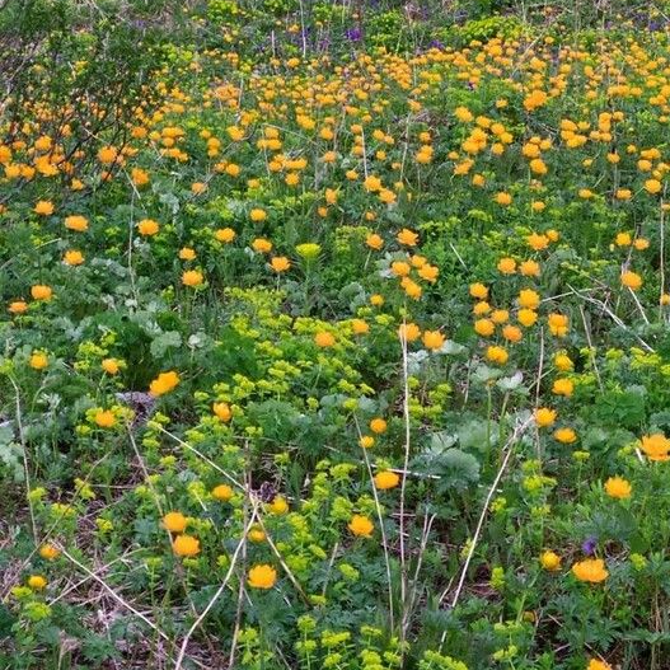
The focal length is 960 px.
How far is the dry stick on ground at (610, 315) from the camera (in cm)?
378.9
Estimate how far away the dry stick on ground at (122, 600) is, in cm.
225.1
